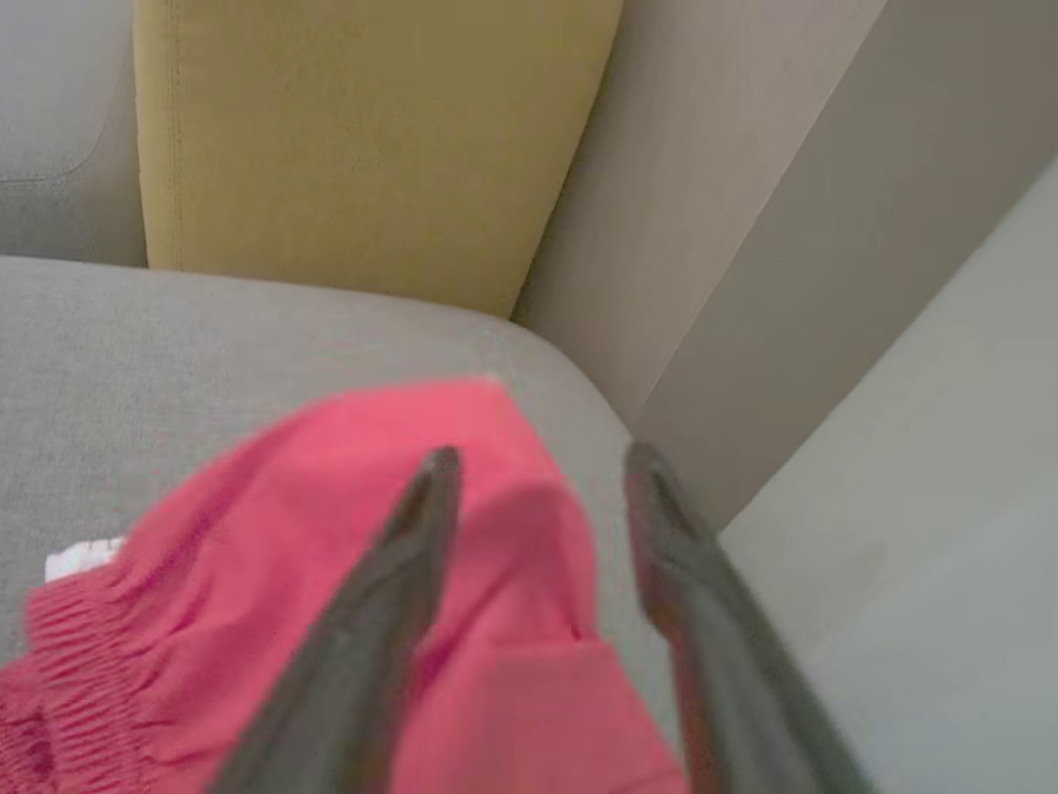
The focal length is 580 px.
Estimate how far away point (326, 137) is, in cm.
37.9
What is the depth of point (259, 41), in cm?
33.3
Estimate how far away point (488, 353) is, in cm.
39.3
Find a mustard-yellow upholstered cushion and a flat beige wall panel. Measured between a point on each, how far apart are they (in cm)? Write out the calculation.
Mustard-yellow upholstered cushion: at (368, 112), depth ~ 37.7 cm
Flat beige wall panel: at (756, 182), depth ~ 34.0 cm
Gap in the image plane ~ 24.7 cm
Depth gap = 37.7 - 34.0 = 3.7 cm
Straight-line distance = sqrt(gap in the image plane**2 + depth gap**2) = sqrt(24.7**2 + 3.7**2) = 25.0 cm
